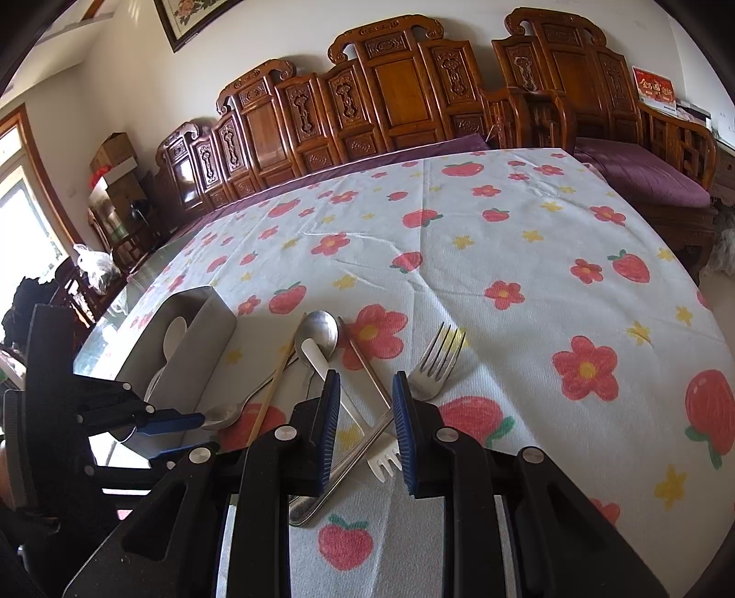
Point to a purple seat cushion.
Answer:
[642, 170]

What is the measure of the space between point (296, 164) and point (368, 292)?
1.226 metres

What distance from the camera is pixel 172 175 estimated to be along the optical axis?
1.425 m

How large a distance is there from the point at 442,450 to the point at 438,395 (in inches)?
4.44

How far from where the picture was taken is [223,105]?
1094mm

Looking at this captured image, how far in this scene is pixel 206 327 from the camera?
0.873 ft

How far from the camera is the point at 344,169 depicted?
42.09 inches

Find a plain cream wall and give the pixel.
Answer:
[294,28]

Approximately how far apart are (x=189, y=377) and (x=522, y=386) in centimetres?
29.0

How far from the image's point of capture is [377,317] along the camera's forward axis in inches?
9.94

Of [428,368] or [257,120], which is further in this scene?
[257,120]

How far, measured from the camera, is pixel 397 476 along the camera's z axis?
150 millimetres

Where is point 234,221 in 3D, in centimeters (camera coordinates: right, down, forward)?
(-34.4, -23.5, 66.3)

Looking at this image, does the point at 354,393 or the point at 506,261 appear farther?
the point at 506,261

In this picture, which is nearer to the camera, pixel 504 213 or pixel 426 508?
pixel 426 508

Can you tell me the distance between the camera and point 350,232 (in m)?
0.382

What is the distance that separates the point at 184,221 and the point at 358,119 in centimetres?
137.5

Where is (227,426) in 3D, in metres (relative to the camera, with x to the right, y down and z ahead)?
(-0.121, 0.101, 0.211)

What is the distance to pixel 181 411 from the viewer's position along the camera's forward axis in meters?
0.219
